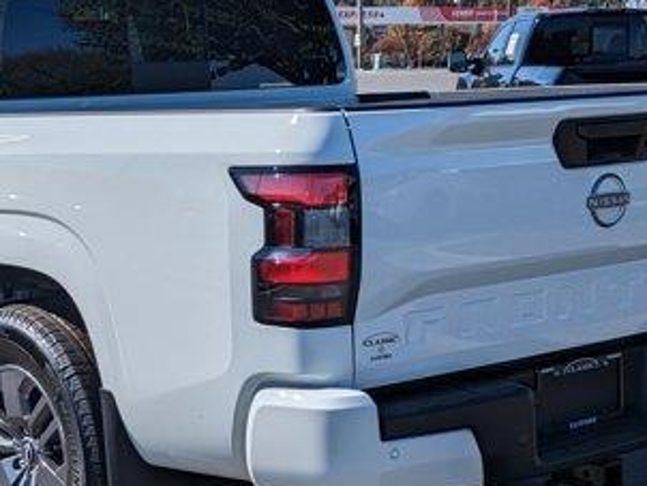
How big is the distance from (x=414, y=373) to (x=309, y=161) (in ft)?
2.08

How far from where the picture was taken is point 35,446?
14.1ft

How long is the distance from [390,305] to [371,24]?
72591 mm

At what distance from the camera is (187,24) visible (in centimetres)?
537

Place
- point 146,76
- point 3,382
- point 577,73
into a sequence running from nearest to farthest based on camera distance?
1. point 3,382
2. point 146,76
3. point 577,73

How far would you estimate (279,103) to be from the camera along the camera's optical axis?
216 inches

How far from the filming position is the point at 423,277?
3659 millimetres

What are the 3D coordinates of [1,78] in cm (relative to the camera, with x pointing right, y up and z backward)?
(-110, 56, -488)

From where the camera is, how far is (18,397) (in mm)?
4333

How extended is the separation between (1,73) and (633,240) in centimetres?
217

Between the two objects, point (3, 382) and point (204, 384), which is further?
point (3, 382)

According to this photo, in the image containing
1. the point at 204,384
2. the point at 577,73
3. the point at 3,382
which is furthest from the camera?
the point at 577,73

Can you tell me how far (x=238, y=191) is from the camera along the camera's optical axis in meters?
3.53

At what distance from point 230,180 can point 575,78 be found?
35.0 ft

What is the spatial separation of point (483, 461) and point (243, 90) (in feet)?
7.20

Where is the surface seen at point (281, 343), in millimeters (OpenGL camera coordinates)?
(-102, -245, -3519)

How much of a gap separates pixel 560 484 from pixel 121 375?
4.61ft

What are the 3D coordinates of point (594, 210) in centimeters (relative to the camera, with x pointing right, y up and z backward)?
(73, 9, -401)

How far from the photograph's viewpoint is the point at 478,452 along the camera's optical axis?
3671 mm

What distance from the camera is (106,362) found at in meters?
3.94

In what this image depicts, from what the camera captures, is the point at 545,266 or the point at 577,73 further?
the point at 577,73

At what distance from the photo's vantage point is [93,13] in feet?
16.9

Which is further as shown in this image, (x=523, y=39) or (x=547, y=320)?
(x=523, y=39)
